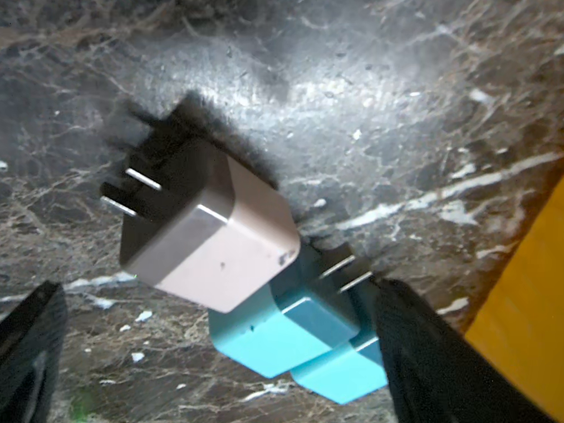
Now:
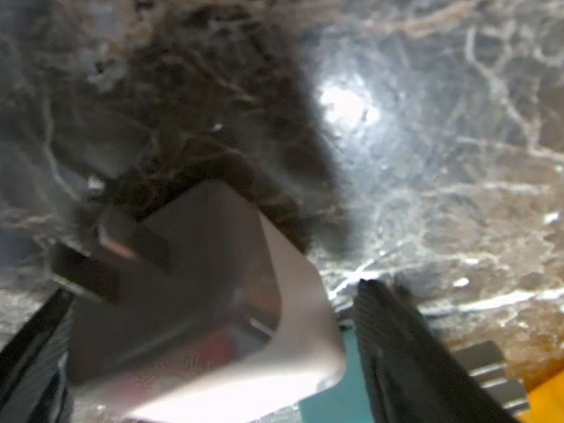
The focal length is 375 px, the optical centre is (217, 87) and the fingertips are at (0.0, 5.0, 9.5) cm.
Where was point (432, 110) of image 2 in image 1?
[191, 73]
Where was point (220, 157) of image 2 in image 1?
[68, 133]
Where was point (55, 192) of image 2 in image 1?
out of view
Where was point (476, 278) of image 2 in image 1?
[330, 196]
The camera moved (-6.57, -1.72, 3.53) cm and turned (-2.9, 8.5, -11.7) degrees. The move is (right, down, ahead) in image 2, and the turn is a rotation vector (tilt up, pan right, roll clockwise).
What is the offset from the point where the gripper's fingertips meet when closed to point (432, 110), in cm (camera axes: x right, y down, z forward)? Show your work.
Same point in image 1: (191, 73)
Lens distortion: small
Without the rotation = (191, 73) rotated by (2.9, -8.5, 11.7) degrees = (140, 43)
Disparity in x = 140 - 432 = -292 px
Pixels from centre = 140 - 217 = -77 px
Depth = (focal length * move right - pixels from centre * move ahead) / disparity = (375 * (-6.57) - (-77) * 3.53) / (-292) = (-2463.75 - (-271.81)) / (-292) = -2191.94 / (-292) = 7.5 cm
Right of the camera = (x - centre x) * depth / focal length = (432 - 217) * 7.5 / 375 = 4.3 cm
Down from the camera = (y - centre y) * depth / focal length = (110 - 87) * 7.5 / 375 = 0.5 cm
From the fingertips = (right, down, depth) - fingertips = (4.3, 0.5, 7.5) - (0.0, 5.0, 9.5) = (4.3, -4.5, -2.0) cm
Would closing now pinch that exact spot? no
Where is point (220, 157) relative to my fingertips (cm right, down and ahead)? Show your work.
Same point in image 1: (68, 133)
Lens distortion: small
Without the rotation = (68, 133) rotated by (2.9, -8.5, 11.7) degrees = (-5, 77)
Disparity in x = -5 - 220 = -225 px
Pixels from centre = -5 - 217 = -222 px
Depth = (focal length * move right - pixels from centre * move ahead) / disparity = (375 * (-6.57) - (-222) * 3.53) / (-225) = (-2463.75 - (-783.66)) / (-225) = -1680.09 / (-225) = 7.5 cm
Right of the camera = (x - centre x) * depth / focal length = (220 - 217) * 7.5 / 375 = 0.1 cm
Down from the camera = (y - centre y) * depth / focal length = (157 - 87) * 7.5 / 375 = 1.4 cm
From the fingertips = (right, down, depth) - fingertips = (0.1, 1.4, 7.5) - (0.0, 5.0, 9.5) = (0.1, -3.6, -2.0) cm
Would closing now pinch that exact spot? no
